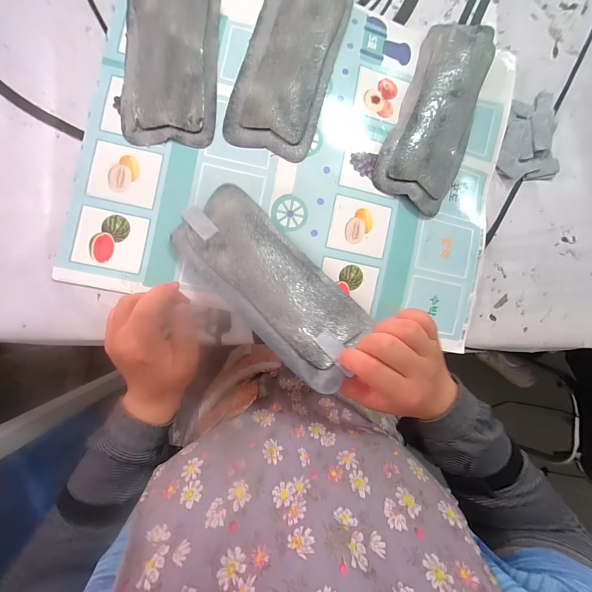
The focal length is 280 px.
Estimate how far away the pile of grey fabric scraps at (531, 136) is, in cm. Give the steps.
Edges: (540, 92), (540, 180)
True size ≈ 11.3 cm
Size in the image = 180 − 92 = 88 px
Depth = focal length × true size ÷ size in the image = 280 × 11.3 ÷ 88 = 36.0 cm
